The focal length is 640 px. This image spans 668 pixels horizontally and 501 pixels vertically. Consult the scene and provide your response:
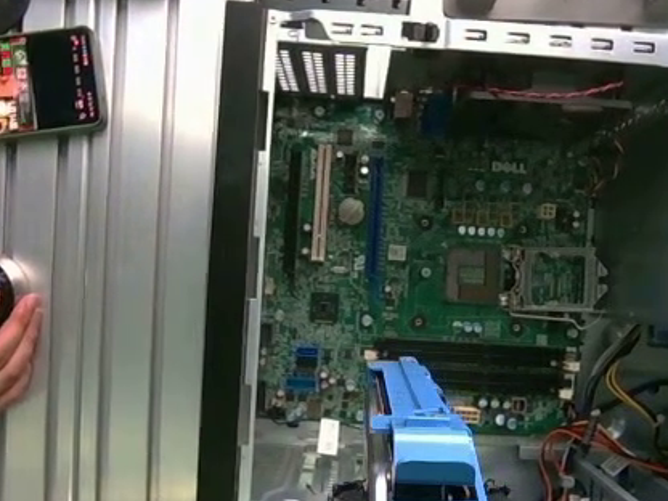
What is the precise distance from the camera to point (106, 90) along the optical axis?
1.665 feet

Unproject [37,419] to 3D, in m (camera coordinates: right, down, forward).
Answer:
(-0.229, 0.131, 0.497)

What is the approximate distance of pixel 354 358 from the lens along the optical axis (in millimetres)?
475

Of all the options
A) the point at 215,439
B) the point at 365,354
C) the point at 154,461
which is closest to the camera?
the point at 215,439

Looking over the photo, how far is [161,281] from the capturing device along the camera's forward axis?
499 mm

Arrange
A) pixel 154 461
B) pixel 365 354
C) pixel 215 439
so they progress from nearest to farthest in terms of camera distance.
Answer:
1. pixel 215 439
2. pixel 365 354
3. pixel 154 461

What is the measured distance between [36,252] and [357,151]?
261mm

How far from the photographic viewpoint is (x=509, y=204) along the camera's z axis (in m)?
0.477

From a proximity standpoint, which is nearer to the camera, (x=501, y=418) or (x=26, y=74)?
(x=501, y=418)

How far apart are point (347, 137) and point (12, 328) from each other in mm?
283

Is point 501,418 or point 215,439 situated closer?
point 215,439

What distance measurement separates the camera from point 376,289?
18.77 inches

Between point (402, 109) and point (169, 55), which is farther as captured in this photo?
point (169, 55)

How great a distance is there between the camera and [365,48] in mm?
375

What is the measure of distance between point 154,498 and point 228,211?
11.02 inches

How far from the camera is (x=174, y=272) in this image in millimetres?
499

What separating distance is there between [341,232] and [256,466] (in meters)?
0.178

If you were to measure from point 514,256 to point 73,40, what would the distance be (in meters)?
0.371

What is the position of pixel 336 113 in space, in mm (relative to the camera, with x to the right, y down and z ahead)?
(2, -103, 485)

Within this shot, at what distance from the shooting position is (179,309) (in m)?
0.497

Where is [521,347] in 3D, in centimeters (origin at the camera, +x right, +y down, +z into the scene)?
(14.1, 7.3, 46.9)

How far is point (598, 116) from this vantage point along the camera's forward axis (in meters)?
0.366

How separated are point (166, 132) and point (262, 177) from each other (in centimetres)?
20.3
